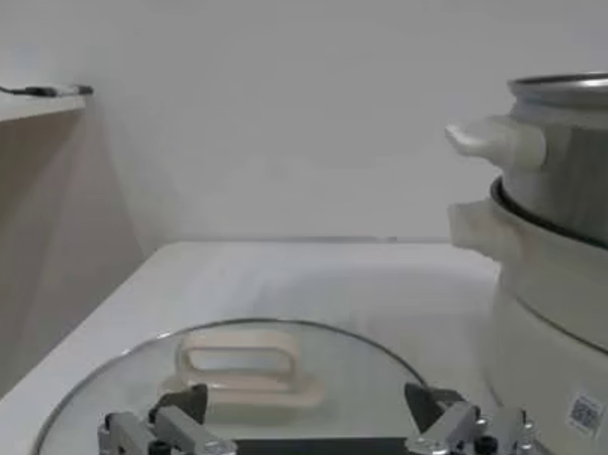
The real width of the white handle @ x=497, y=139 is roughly 1.9 inches.
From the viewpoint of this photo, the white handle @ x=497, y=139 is 10.8 inches away.
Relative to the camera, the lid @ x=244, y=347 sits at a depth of 12.6 inches.
